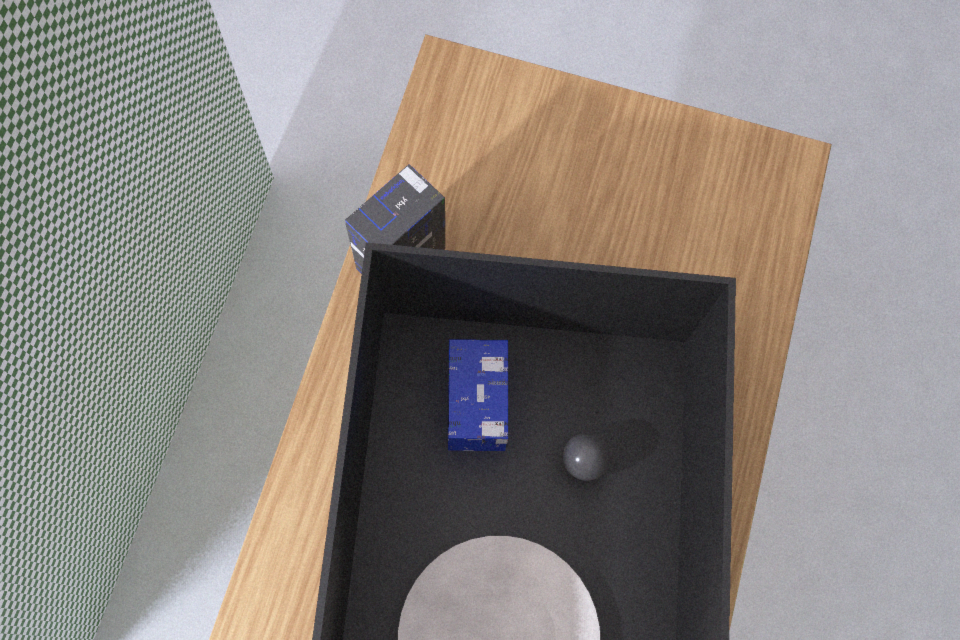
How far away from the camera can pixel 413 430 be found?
4.260 feet

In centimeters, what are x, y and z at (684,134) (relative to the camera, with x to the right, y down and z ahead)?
(27.7, -25.2, 143.6)

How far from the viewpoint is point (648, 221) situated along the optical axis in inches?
54.94

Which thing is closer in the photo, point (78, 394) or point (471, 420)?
point (471, 420)

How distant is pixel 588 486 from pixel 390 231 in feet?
1.278

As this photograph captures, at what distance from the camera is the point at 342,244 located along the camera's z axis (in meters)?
2.117

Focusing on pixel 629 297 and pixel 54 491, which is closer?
pixel 629 297

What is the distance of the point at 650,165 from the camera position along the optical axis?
1.421 m

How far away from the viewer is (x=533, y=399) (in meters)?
1.314

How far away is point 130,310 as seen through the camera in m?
1.617

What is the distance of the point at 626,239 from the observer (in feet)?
4.549

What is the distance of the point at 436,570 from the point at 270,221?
1087 millimetres

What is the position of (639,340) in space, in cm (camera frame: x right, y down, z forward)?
(20.2, 2.6, 134.1)

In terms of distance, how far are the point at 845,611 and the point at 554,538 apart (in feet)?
3.006

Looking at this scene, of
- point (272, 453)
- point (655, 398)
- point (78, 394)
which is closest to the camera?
point (655, 398)

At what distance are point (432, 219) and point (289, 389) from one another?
87.1cm

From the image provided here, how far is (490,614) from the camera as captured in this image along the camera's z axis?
123.0 cm

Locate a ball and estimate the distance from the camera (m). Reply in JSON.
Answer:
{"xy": [586, 456], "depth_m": 1.237}
